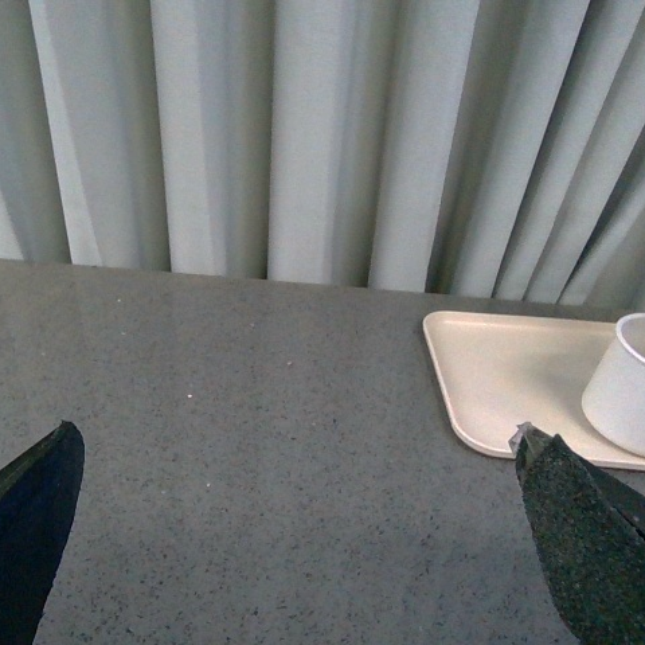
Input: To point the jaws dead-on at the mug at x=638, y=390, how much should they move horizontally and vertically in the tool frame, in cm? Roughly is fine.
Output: Move the gripper 29 cm to the right and 17 cm down.
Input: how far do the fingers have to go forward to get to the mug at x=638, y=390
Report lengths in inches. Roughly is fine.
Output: Close to 10 in.
